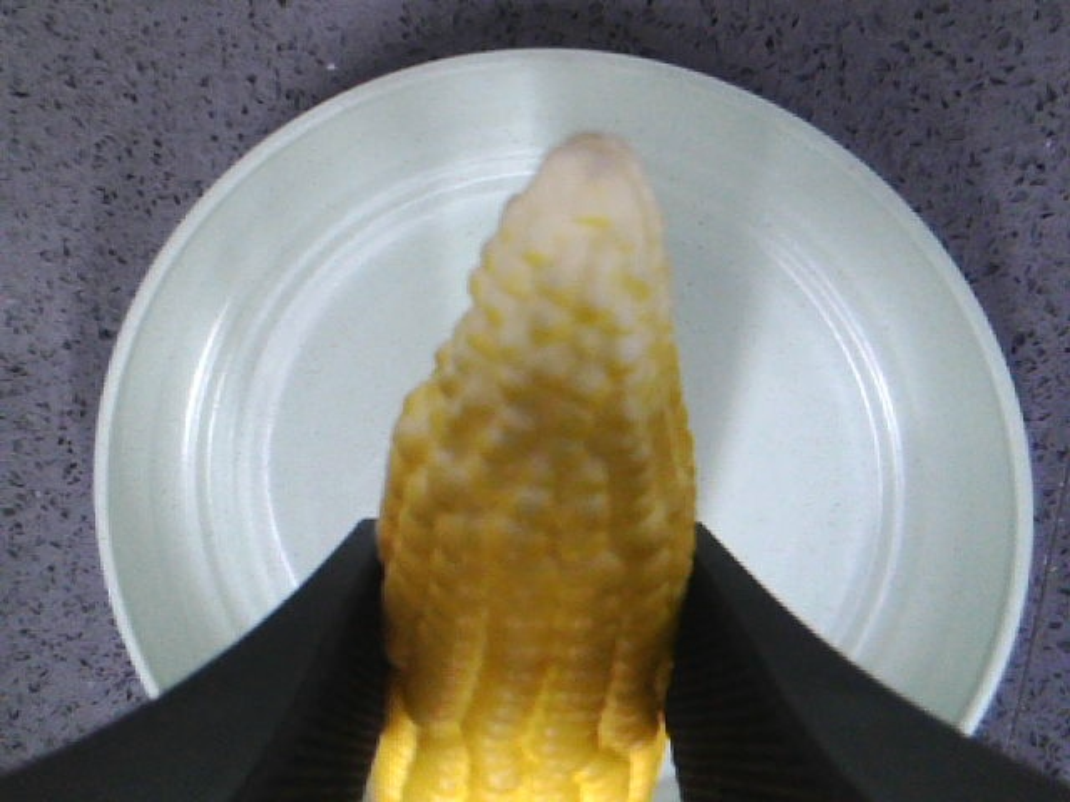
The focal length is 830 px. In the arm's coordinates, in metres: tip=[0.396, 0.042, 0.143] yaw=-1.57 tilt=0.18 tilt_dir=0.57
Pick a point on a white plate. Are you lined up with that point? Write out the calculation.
White plate: pixel (863, 468)
Where the gripper would land: (534, 579)
Error right in the image: about 0.067 m
Error up in the image: about -0.003 m
Image right, in the arm's axes = (cos(yaw), sin(yaw)) = (cos(-1.57), sin(-1.57)) = (0.001, -1.000)
Image up, in the arm's axes = (-sin(yaw), cos(yaw)) = (1.000, 0.001)
Move = error right * image right + error up * image up = 0.067 * (0.001, -1.000) + (-0.003) * (1.000, 0.001) = (-0.003, -0.067) m
Target = tip + move = (0.396, 0.042) + (-0.003, -0.067) = (0.393, -0.025) m
Length of the move = sqrt((-0.003)^2 + (-0.067)^2) = 0.067 m
Lined up (within 0.02 m)? 0.067 >= 0.02, so no
